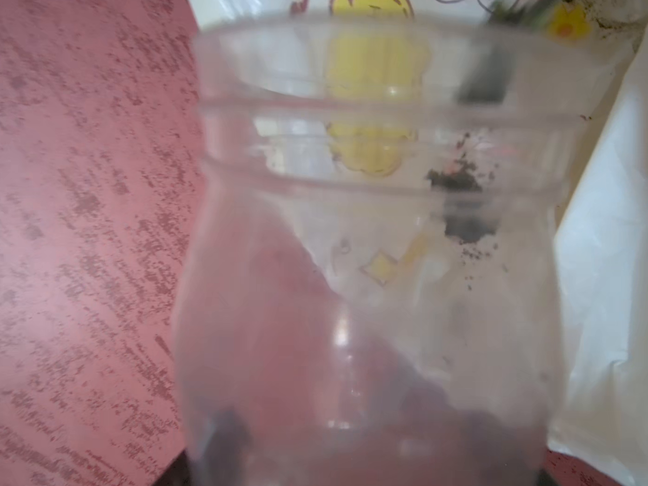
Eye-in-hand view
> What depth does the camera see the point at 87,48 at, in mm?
roughly 334 millimeters
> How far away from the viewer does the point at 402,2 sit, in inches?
roughly 7.4 inches
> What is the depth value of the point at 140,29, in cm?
roughly 34.9 centimeters
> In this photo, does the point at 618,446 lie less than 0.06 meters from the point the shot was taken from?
no
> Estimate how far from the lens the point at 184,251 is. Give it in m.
roughly 0.418 meters
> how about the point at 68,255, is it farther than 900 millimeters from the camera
no
